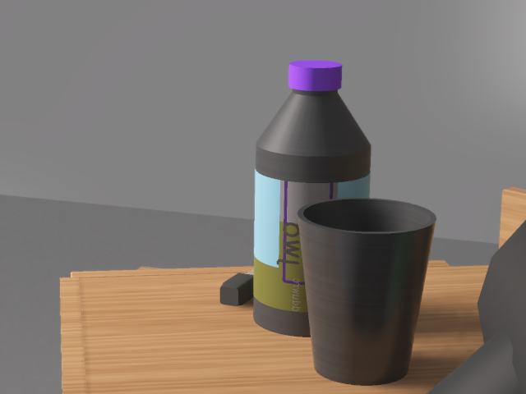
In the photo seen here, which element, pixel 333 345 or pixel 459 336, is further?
pixel 459 336

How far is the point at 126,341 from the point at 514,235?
252mm

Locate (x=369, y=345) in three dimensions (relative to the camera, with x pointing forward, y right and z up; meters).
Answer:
(0.679, 0.055, -0.076)

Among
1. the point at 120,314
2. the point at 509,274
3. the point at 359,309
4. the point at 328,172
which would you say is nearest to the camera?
the point at 509,274

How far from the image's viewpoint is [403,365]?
0.695 meters

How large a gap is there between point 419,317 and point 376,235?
0.495 ft

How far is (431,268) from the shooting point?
0.888 m

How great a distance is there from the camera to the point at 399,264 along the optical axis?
66.7 centimetres

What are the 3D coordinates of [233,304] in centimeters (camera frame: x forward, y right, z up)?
(80.4, -1.8, -6.6)

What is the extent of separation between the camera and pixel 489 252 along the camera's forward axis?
17.551 ft

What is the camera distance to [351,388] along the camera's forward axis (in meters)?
0.684

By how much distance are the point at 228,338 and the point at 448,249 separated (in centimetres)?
468.7

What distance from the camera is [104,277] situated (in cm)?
85.8

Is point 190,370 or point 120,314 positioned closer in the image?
point 190,370

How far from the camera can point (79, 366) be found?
2.317 ft

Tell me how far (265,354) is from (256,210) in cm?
8.7

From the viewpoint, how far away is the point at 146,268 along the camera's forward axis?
1.512 m
